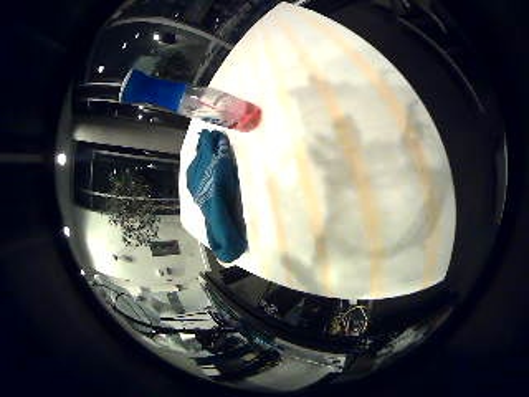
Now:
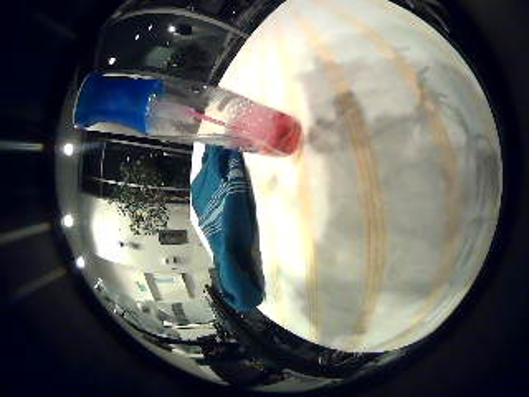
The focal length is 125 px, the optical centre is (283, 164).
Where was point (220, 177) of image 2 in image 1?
[212, 153]
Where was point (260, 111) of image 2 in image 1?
[238, 100]
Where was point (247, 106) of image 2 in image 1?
[231, 97]
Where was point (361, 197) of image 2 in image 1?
[291, 135]
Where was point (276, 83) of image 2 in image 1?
[250, 87]
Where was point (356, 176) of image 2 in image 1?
[288, 125]
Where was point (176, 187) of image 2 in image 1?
[163, 198]
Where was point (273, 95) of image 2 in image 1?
[248, 95]
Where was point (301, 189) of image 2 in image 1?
[263, 143]
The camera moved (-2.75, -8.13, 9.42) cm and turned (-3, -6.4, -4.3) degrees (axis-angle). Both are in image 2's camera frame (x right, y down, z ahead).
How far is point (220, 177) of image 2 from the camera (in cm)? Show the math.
Same point in image 1: (212, 153)
Lens distortion: too large to triangulate
Estimated depth ≈ 21.7 cm
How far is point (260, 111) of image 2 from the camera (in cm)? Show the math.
Same point in image 1: (238, 100)
Lens distortion: too large to triangulate
Estimated depth ≈ 10.3 cm
